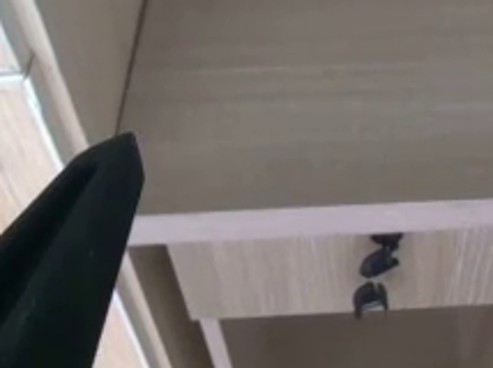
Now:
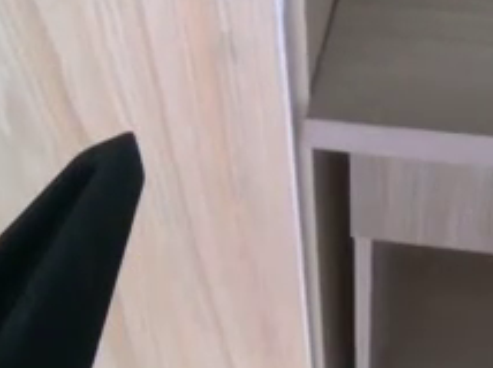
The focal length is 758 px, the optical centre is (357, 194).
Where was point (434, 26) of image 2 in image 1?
[241, 84]
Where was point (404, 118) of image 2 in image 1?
[213, 199]
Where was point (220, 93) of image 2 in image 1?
out of view
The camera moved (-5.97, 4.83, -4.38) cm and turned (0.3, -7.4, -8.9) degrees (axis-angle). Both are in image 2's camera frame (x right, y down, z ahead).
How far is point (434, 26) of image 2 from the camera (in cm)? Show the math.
Match in image 1: (241, 84)
Lens distortion: small
Without the rotation = (241, 84) rotated by (-0.3, 7.4, 8.9) degrees = (357, 80)
Shift in x = 357 − 434 = -77 px
Pixels from centre = 357 − 357 = 0 px
Depth = (focal length × move right − pixels from centre × move ahead) / shift = (758 × (-5.97) − 0 × (-4.38)) / (-77) = (-4525.26 − 0) / (-77) = -4525.26 / (-77) = 58.8 cm
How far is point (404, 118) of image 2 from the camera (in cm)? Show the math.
Match in image 1: (213, 199)
Lens distortion: small
Without the rotation = (213, 199) rotated by (-0.3, 7.4, 8.9) degrees = (313, 188)
Shift in x = 313 − 404 = -91 px
Pixels from centre = 313 − 357 = -44 px
Depth = (focal length × move right − pixels from centre × move ahead) / shift = (758 × (-5.97) − (-44) × (-4.38)) / (-91) = (-4525.26 − 192.72) / (-91) = -4717.98 / (-91) = 51.8 cm
